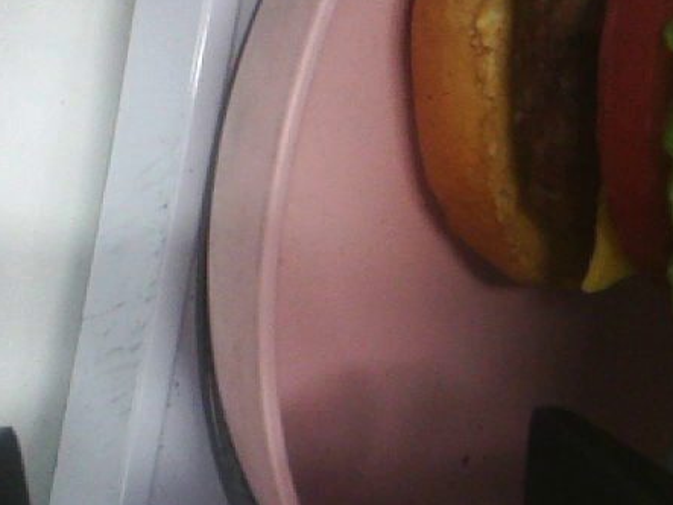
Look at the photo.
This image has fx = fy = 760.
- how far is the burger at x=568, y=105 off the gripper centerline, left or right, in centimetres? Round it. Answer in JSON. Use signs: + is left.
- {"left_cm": -6}
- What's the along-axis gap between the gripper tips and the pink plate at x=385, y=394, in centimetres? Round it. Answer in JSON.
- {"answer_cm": 7}
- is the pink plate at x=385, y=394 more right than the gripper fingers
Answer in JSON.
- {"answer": true}
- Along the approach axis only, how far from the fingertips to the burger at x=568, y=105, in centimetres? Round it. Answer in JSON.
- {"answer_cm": 4}
